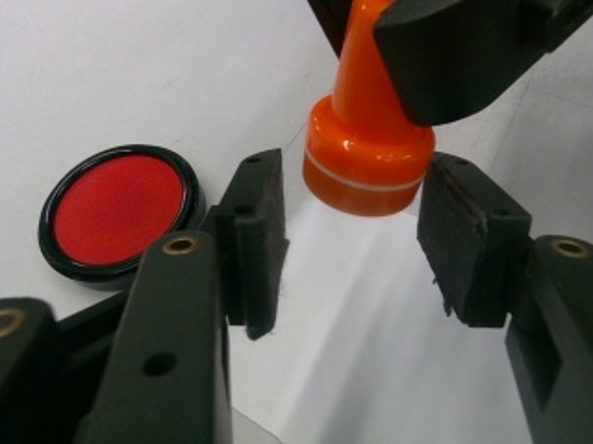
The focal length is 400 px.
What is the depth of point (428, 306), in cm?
15.4
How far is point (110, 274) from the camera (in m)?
0.155
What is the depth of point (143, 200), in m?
0.172
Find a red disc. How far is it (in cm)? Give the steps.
Pixel: (117, 211)
Opposite edges: (64, 252), (169, 165)
Size in pixels = sqrt((169 - 64)^2 + (252 - 165)^2) = 136 px
True size: about 5.5 cm
Distance from the camera = focal length * true size / size in pixels = 400 * 5.5 / 136 = 16.2 cm
